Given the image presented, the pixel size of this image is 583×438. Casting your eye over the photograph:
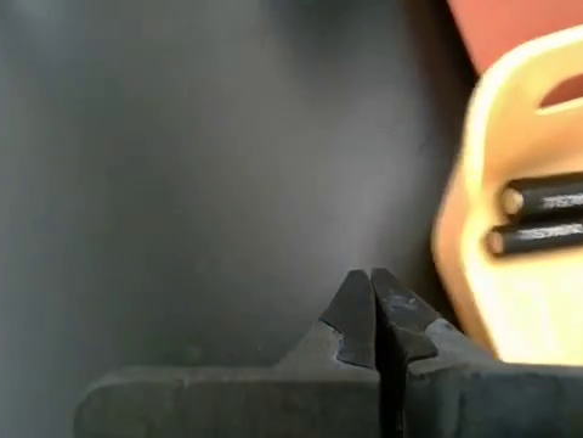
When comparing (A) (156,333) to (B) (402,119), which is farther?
(B) (402,119)

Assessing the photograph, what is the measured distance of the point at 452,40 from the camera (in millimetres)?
169

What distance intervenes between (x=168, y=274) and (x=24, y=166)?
7.2 cm

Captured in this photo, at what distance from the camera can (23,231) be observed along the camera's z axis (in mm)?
142

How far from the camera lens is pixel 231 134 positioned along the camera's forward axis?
0.15m

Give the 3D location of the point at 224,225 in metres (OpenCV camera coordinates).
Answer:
(-0.023, 0.002, 0.138)

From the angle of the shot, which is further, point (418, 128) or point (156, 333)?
point (418, 128)

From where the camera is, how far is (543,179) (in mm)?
135

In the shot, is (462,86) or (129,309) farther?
(462,86)

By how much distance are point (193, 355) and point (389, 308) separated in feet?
0.23

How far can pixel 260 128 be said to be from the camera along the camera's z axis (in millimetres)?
153

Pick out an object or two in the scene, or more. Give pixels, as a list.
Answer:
- yellow tray (477, 219)

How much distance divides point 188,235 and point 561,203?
13.1 centimetres

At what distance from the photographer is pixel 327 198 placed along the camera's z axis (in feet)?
0.46

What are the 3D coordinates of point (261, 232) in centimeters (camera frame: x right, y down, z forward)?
(-1.0, 0.5, 13.6)

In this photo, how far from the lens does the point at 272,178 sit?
144 mm

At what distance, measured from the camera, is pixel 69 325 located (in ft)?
0.42
